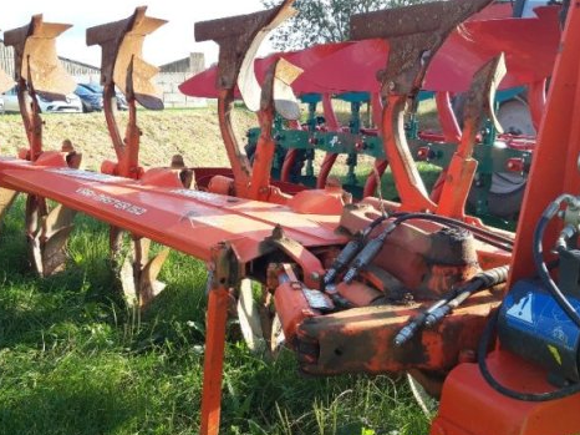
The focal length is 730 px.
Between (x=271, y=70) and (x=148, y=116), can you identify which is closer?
(x=271, y=70)

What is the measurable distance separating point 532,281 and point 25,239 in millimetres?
3836

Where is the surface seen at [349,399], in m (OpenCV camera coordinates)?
(0.24, 0.74, 2.95)

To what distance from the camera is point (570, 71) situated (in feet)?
5.93

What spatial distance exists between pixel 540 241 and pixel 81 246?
3.81 meters

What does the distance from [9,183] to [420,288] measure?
2679mm

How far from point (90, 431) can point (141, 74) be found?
2.34 meters

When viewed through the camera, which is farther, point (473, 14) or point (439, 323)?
point (473, 14)

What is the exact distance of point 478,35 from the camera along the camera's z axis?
13.9ft

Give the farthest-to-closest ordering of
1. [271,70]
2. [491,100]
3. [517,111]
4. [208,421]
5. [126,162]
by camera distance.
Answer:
1. [517,111]
2. [126,162]
3. [271,70]
4. [491,100]
5. [208,421]

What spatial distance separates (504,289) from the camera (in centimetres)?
192

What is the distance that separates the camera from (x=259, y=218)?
104 inches

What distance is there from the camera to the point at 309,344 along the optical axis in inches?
67.8

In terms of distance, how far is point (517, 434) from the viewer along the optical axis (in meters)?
1.57

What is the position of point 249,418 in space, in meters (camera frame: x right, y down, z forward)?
(-0.16, 0.81, 2.91)

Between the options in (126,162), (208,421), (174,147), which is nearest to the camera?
(208,421)

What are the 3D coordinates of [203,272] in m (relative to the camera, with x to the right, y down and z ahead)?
(-0.55, 0.35, 4.55)

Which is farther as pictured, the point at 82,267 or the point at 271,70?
the point at 82,267

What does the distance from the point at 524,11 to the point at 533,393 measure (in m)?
7.43

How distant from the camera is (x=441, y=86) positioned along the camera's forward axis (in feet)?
17.6

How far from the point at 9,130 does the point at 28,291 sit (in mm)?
8786

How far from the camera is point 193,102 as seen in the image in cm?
3483

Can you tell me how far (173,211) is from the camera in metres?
2.82
